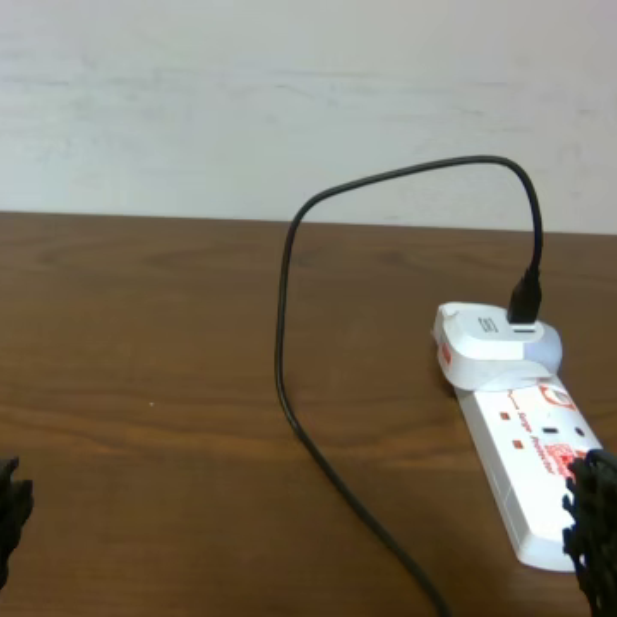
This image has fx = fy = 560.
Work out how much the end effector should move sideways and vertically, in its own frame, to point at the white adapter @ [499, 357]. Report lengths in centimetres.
To line the gripper up with the white adapter @ [499, 357] in its own frame, it should move 12.6 cm right and 9.2 cm down.
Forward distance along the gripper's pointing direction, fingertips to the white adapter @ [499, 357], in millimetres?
The remaining forward travel before the fingers are even with the white adapter @ [499, 357] is 214 mm.
